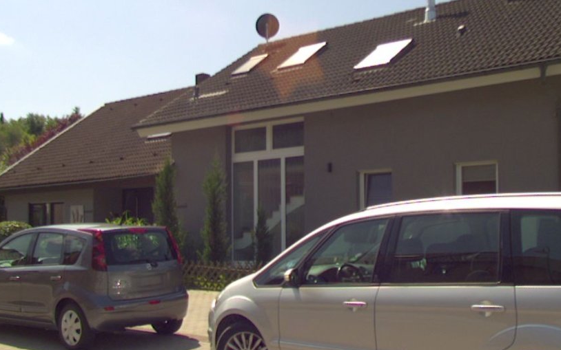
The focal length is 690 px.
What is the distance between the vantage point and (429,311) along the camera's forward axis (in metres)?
4.89

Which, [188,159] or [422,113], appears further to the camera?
[188,159]

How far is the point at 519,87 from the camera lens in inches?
588

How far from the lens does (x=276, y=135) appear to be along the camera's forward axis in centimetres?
1998

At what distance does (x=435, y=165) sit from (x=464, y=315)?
11627mm

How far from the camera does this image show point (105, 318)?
797cm

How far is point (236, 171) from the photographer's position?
20.7m

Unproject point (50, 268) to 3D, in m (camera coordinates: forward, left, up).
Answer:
(9.20, 3.13, -1.24)

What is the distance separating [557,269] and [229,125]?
15.3 metres

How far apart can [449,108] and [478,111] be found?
72 cm

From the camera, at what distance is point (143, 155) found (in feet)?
79.6

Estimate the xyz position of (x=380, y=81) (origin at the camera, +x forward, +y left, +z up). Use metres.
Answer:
(16.69, -2.37, 2.16)

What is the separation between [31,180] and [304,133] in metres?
13.8

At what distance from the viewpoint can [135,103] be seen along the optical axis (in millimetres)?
33251

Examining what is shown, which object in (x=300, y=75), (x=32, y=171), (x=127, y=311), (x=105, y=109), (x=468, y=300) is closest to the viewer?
(x=468, y=300)

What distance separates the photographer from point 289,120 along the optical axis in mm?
18881

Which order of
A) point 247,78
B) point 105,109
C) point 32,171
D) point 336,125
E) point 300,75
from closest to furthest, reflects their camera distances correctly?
point 336,125 → point 300,75 → point 247,78 → point 32,171 → point 105,109

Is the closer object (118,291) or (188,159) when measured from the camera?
(118,291)

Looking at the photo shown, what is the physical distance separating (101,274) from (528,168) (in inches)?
391

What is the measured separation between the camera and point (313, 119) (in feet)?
59.9

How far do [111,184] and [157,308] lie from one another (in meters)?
14.9

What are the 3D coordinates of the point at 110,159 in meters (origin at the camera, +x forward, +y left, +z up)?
(25.23, 6.26, 0.55)

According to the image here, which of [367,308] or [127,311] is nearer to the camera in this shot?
[367,308]
